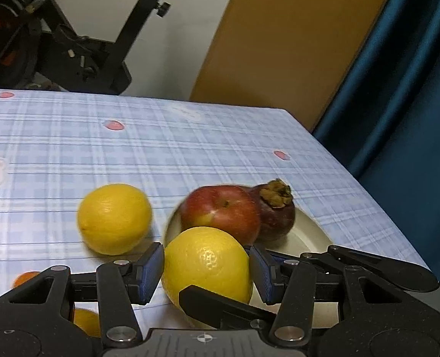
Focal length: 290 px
**checking depth order, the blue plaid cloth at [57, 153] or the exercise bike at [77, 38] nearer the camera? Answer in JSON.**
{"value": "blue plaid cloth"}

**Tell me how far into the scene the yellow lemon at [206, 263] sits, measured from the camera. [cm] Answer in JSON.**
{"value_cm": 13.4}

**How much deeper does the surface at [93, 119] sit in the image than the red apple at [220, 212]? [cm] Answer in JSON.**
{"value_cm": 11.8}

